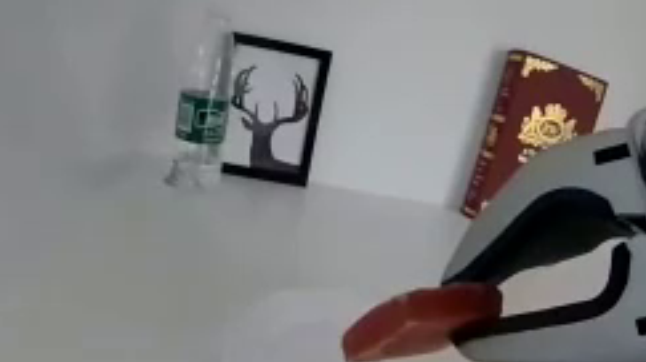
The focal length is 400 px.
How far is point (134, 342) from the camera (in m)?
0.235
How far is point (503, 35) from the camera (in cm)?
58.2
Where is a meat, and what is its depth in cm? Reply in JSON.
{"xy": [413, 315], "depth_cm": 16.4}
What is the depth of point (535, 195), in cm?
17.1
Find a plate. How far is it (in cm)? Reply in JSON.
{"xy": [277, 355], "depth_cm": 25.6}
